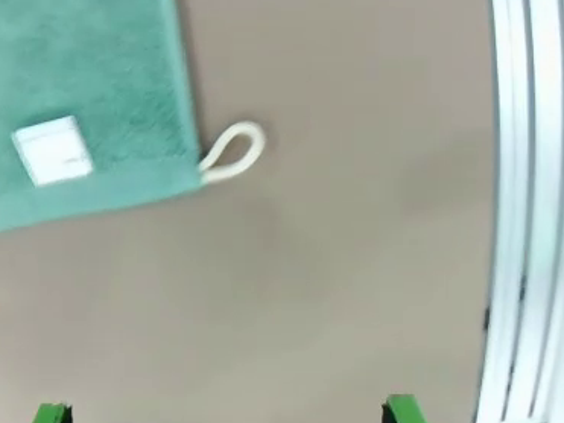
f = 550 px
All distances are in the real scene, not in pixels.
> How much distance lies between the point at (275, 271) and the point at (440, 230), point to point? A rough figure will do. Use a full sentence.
The distance from the point at (275, 271) to the point at (440, 230) is 3 inches.
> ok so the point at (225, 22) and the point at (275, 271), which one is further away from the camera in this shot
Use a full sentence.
Of the point at (225, 22) and the point at (275, 271), the more distant from the viewpoint is the point at (275, 271).
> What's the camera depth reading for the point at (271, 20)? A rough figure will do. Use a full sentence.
From where the picture was taken, the point at (271, 20) is about 9 inches away.
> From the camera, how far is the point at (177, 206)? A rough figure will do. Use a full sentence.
From the viewpoint of this photo, the point at (177, 206) is 10 inches away.
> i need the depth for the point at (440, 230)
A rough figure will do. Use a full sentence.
The camera is separated from the point at (440, 230) by 10 inches.
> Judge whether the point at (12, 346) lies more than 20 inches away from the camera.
No.
